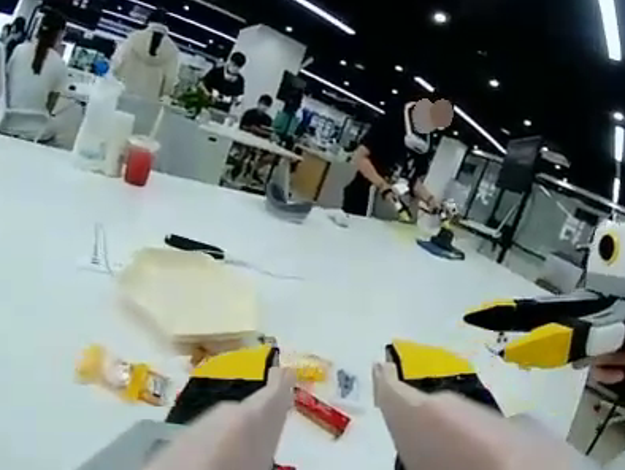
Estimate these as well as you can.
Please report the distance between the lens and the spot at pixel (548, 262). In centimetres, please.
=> 417.4 cm
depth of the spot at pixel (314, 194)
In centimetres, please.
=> 494.4 cm
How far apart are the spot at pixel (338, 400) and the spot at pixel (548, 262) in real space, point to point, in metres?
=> 5.186 m
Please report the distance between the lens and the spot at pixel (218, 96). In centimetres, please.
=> 373.8 cm
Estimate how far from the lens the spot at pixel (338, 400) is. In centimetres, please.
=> 38.1 cm
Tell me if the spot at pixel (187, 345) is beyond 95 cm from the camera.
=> no
